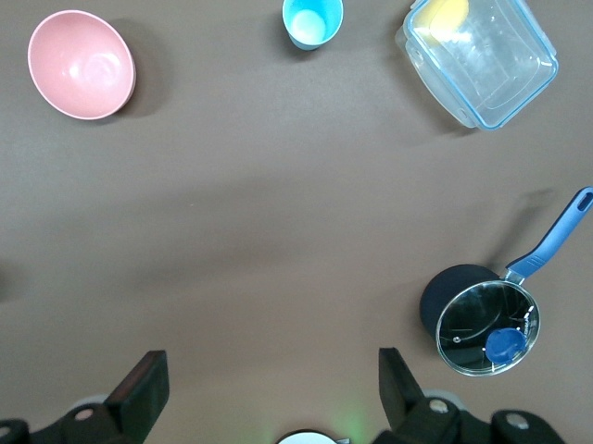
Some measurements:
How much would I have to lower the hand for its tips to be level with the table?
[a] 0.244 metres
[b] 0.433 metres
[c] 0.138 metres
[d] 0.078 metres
[b] 0.433 metres

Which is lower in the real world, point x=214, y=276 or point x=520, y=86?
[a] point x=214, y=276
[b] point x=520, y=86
[a] point x=214, y=276

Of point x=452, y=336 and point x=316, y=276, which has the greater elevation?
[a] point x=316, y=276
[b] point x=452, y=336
[b] point x=452, y=336

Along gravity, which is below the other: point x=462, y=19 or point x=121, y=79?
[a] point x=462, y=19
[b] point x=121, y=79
[b] point x=121, y=79

